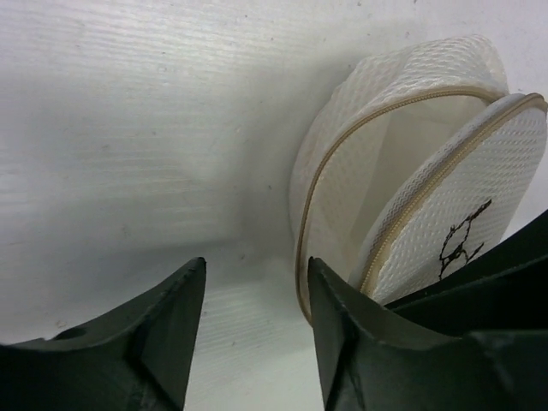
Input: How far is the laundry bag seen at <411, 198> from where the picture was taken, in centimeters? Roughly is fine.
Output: 11 cm.
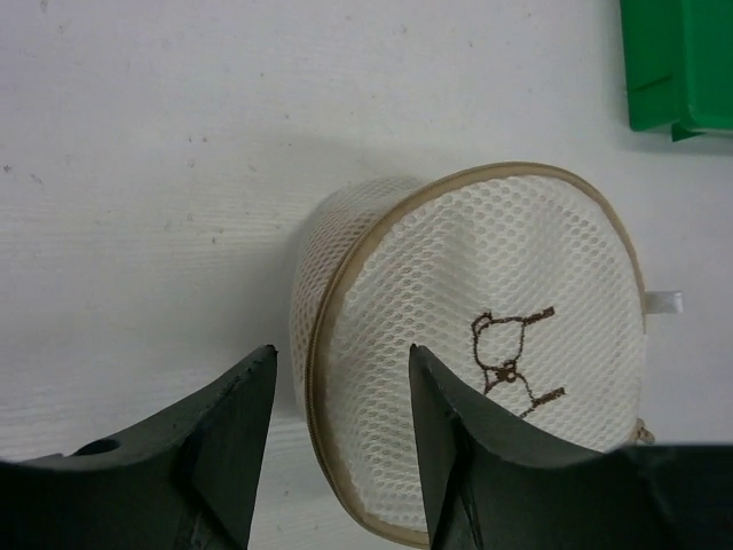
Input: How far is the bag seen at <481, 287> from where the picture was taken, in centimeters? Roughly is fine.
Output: 17 cm.
